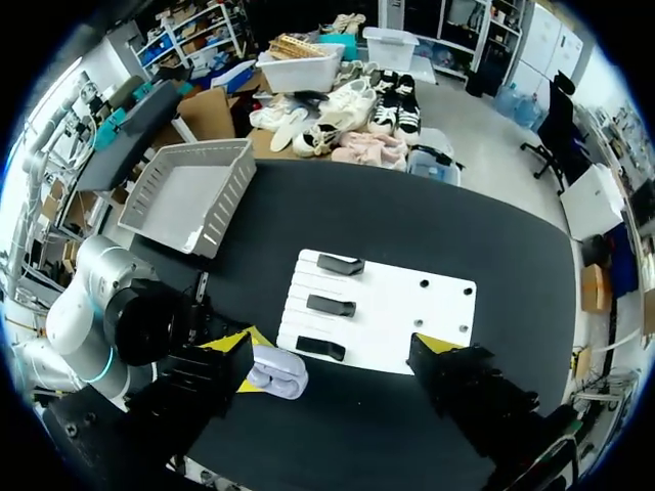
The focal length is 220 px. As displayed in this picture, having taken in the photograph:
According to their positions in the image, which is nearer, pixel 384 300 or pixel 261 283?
pixel 384 300

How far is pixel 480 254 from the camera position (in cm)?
32.4

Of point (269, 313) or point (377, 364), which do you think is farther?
point (269, 313)

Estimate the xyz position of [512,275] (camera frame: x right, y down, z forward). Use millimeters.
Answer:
(343, 36, 305)

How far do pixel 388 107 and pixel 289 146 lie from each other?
43.0 cm

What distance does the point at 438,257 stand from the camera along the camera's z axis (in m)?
0.330

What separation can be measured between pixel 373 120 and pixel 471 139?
1.350 metres

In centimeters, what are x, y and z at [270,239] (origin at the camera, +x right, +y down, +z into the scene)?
(-10.7, -3.0, 36.5)

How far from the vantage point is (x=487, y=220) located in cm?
34.4

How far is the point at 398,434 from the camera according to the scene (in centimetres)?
24.5

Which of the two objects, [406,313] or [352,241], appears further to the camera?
[352,241]

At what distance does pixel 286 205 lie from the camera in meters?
0.386

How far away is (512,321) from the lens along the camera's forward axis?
0.279 meters

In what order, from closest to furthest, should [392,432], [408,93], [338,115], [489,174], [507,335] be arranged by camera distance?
[392,432] → [507,335] → [338,115] → [408,93] → [489,174]

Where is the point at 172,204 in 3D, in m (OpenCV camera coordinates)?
(-0.403, -0.133, 0.425)

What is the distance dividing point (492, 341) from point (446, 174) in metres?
1.023

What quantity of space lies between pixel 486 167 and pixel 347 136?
53.50 inches

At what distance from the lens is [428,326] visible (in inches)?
11.42

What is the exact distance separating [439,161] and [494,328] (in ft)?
3.422

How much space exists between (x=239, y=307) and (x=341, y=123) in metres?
0.699

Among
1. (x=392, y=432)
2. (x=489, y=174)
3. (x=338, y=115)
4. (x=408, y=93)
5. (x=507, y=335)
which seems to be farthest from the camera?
(x=489, y=174)

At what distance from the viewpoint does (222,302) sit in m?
0.336

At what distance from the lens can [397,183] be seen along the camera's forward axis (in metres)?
0.381
